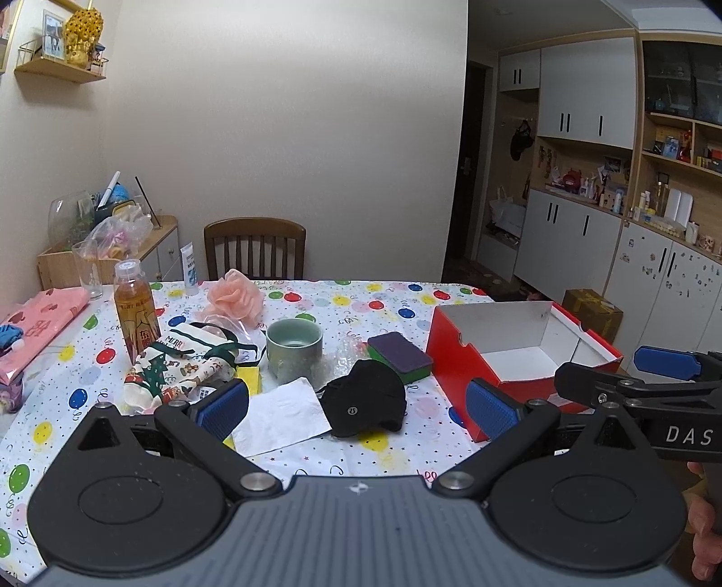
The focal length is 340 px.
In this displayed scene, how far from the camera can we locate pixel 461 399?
0.46m

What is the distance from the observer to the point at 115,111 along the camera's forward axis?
1000 mm

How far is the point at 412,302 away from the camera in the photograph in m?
0.80

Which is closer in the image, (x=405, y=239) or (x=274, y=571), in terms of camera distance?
(x=274, y=571)

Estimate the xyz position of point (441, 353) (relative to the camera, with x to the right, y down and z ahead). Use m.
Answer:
(0.133, 0.083, 0.522)

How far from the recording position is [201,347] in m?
0.47

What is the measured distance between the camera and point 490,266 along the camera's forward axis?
3147 mm

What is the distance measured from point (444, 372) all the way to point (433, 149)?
4.073 feet

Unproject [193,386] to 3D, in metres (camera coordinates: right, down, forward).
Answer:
(-0.219, 0.114, 0.404)

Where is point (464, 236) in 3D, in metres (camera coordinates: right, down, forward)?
(1.124, -0.679, 3.402)

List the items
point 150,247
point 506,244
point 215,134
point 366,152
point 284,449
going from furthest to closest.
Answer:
point 506,244
point 366,152
point 215,134
point 150,247
point 284,449

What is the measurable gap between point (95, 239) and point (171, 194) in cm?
52.8

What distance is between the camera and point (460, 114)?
4.500ft

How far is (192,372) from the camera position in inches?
17.17

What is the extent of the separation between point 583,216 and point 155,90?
2.63 meters

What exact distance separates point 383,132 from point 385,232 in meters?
0.46

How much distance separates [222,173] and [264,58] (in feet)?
1.72

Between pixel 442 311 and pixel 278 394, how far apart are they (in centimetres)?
29.2

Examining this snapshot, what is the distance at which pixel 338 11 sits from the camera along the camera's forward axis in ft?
3.46

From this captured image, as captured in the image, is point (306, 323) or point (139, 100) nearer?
point (306, 323)

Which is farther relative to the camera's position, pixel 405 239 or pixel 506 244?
pixel 506 244

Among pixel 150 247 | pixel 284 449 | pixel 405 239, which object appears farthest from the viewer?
pixel 405 239

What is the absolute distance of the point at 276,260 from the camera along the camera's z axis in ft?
4.76
